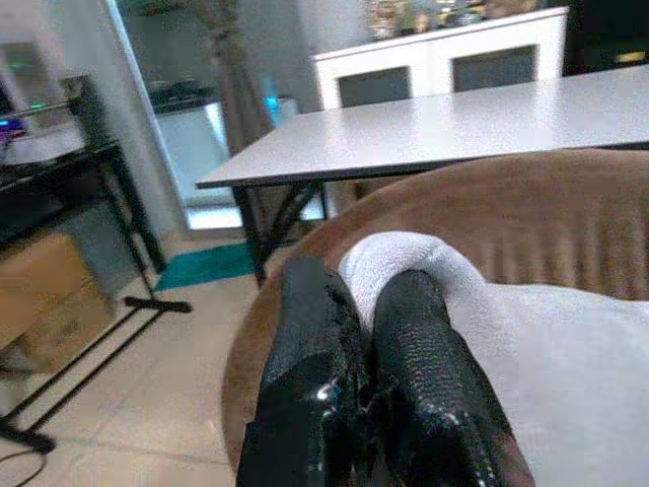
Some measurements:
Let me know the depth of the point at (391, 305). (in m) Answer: I'd say 0.073 m.
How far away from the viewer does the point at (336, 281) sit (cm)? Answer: Somewhere near 7.8 cm.
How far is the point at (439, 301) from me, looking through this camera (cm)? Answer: I'd estimate 7.5 cm.
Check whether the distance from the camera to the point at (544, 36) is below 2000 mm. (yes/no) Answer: yes
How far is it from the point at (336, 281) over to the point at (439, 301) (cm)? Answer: I'd say 1.9 cm.
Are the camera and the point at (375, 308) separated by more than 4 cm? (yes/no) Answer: yes
